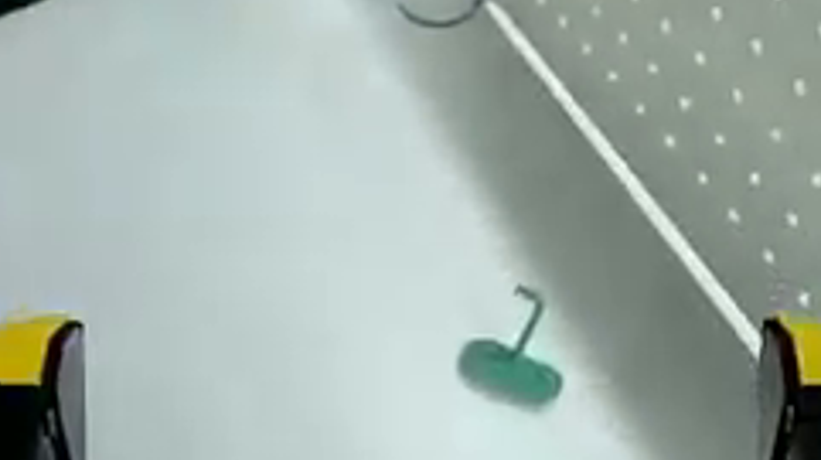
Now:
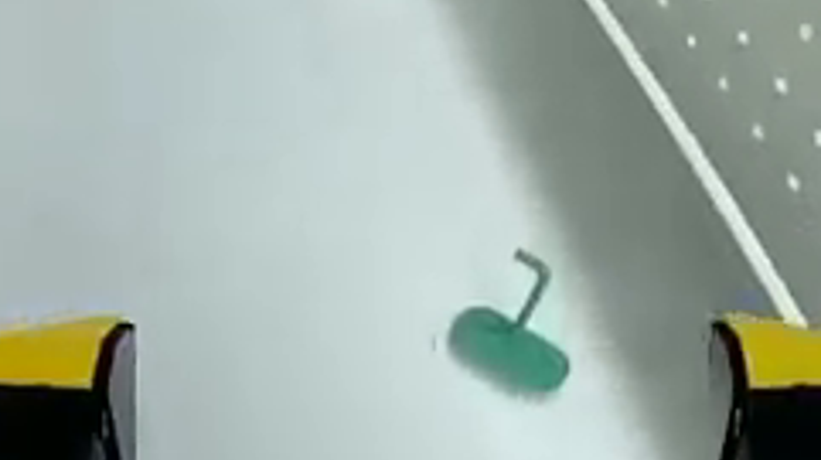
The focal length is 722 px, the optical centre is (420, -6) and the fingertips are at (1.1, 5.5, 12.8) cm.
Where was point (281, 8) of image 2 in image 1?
[271, 96]
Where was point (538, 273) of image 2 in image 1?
[534, 304]
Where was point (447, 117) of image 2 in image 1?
[423, 185]
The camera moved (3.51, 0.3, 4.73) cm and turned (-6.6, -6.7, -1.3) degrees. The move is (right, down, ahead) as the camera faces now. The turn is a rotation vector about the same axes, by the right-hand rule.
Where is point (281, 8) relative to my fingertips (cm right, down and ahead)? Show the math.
Same point in image 1: (271, 96)
Lens distortion: small
Corrected for the turn = (271, 96) rotated by (6.6, 6.7, 1.3) degrees = (357, 9)
Disparity in x = 357 - 281 = 76 px
Pixels from centre = 357 - 420 = -63 px
Depth = (focal length * move right - pixels from centre * move ahead) / disparity = (722 * 3.51 - (-63) * 4.73) / 76 = (2534.22 - (-297.99)) / 76 = 2832.21 / 76 = 37.3 cm
Right of the camera = (x - centre x) * depth / focal length = (281 - 420) * 37.3 / 722 = -7.2 cm
Down from the camera = (y - centre y) * depth / focal length = (8 - (-6)) * 37.3 / 722 = 0.7 cm
From the fingertips = (right, down, depth) - fingertips = (-7.2, 0.7, 37.3) - (1.1, 5.5, 12.8) = (-8.3, -4.8, 24.5) cm
Between the fingers? no
